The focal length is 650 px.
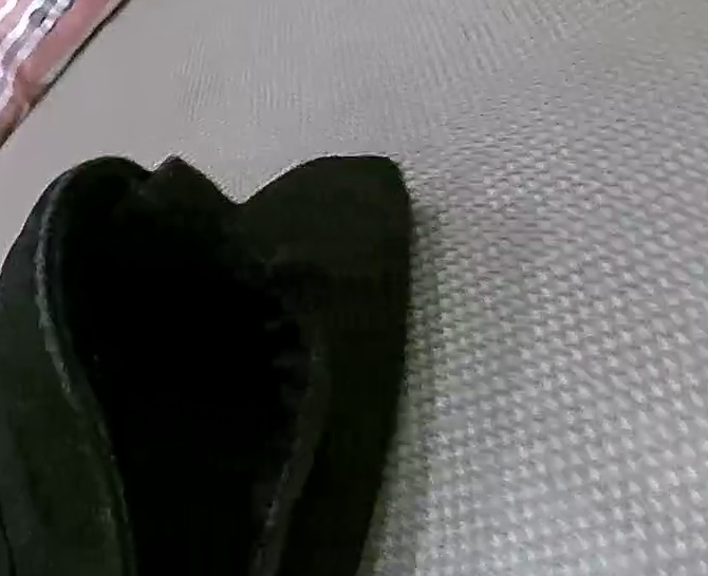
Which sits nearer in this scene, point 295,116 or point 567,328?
point 567,328

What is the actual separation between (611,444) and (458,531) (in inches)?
1.19

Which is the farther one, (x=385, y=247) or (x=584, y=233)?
(x=385, y=247)

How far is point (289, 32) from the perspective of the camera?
229mm

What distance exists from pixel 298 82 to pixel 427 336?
115 mm

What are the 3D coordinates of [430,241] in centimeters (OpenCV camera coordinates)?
(1.6, -1.0, 13.9)

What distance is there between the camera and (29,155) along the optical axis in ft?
1.52

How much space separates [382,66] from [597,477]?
128 millimetres

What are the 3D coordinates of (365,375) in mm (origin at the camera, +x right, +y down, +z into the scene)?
(2, 16, 119)

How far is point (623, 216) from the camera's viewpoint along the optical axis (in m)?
0.11

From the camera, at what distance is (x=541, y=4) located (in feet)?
0.48

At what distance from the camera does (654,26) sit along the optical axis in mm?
121

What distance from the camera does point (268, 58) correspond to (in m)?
0.23

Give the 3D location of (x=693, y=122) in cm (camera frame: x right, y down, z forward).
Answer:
(6.4, -3.4, 10.7)

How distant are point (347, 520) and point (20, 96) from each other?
54.2 cm

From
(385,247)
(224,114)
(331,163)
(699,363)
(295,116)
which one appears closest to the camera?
(699,363)

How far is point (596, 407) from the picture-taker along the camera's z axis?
98 mm

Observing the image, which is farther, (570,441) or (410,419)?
(410,419)

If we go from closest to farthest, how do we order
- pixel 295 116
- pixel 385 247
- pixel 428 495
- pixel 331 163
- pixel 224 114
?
pixel 428 495, pixel 385 247, pixel 331 163, pixel 295 116, pixel 224 114

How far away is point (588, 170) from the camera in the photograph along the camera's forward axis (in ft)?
0.39

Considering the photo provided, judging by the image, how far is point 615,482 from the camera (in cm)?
9.0

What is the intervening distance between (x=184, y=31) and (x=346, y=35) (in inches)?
5.90
